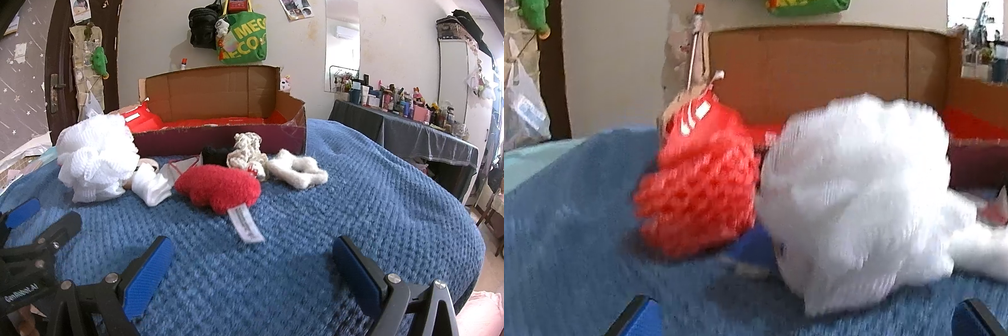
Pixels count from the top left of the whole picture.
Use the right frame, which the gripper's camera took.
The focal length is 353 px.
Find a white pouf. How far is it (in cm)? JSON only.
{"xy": [855, 201], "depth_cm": 11.8}
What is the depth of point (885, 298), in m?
0.151
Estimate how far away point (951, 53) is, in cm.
45.7
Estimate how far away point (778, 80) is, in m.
0.456
